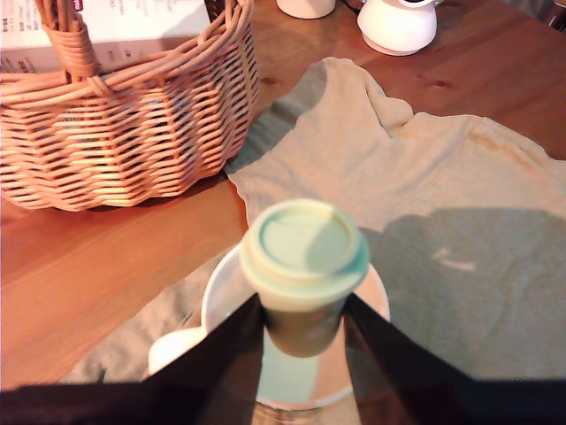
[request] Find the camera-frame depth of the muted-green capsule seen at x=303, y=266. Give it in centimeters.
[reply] 9.8
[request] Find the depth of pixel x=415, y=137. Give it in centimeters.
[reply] 33.6
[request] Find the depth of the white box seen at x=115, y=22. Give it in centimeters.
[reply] 22.8
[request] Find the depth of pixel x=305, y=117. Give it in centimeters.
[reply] 35.4
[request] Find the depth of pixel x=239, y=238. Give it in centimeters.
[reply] 28.3
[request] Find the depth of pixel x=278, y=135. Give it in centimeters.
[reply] 34.0
